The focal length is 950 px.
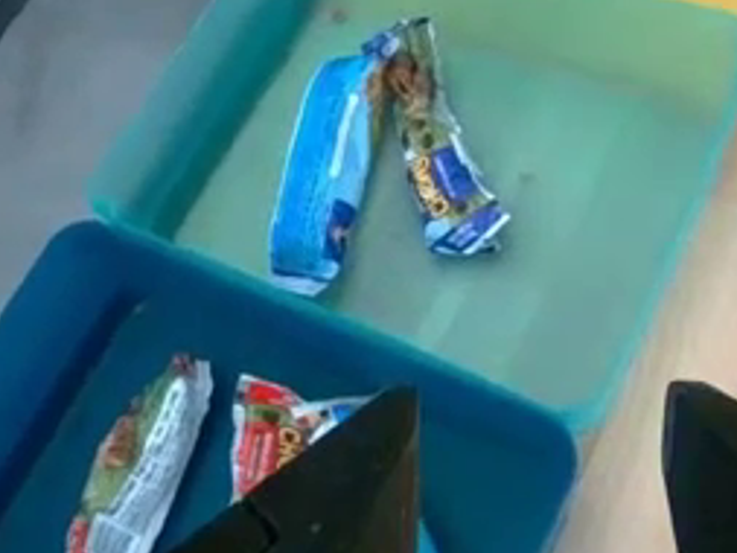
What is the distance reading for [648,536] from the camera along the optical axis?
14.47 inches

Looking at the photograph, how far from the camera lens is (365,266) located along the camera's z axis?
17.84 inches

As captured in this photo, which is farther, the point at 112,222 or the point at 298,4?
the point at 298,4

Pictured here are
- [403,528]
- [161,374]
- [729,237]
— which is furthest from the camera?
[161,374]

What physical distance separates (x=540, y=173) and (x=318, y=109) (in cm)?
11.2

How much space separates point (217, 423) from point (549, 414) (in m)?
0.169

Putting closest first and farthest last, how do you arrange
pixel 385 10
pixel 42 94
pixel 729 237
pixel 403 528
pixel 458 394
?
pixel 403 528 < pixel 458 394 < pixel 729 237 < pixel 385 10 < pixel 42 94

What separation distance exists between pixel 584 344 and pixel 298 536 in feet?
1.157

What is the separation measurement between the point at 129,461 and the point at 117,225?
0.335 ft

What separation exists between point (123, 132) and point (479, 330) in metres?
0.189

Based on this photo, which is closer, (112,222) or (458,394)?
(458,394)

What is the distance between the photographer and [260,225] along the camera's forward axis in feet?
1.566

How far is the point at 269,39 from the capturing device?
1.659 ft

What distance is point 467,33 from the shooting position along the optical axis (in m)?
0.485

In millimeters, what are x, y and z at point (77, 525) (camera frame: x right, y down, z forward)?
(-121, 104, 402)

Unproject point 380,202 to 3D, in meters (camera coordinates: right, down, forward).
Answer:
(0.006, -0.037, 0.466)

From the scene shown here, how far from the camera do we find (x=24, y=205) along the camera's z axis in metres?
1.697

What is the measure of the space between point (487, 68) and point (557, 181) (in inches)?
3.08

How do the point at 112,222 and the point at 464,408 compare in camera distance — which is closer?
the point at 464,408

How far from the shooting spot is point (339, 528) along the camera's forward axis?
0.229 feet

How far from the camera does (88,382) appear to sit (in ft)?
1.522

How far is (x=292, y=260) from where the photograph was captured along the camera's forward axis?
446mm

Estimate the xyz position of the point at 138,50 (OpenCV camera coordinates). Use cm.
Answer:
(-42.7, -42.2, 178.5)
